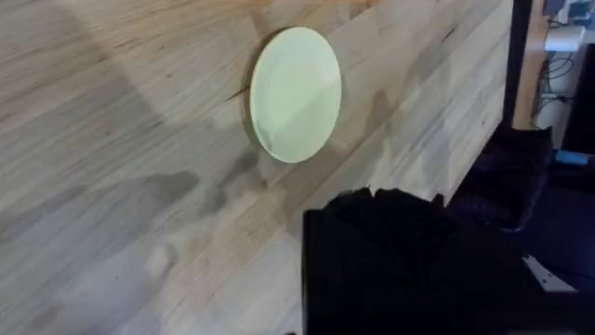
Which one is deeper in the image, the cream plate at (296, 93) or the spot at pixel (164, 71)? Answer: the cream plate at (296, 93)
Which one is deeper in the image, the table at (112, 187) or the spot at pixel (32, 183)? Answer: the table at (112, 187)
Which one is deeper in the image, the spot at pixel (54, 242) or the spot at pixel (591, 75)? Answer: the spot at pixel (591, 75)
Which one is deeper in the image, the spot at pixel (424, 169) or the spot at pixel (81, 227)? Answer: the spot at pixel (424, 169)
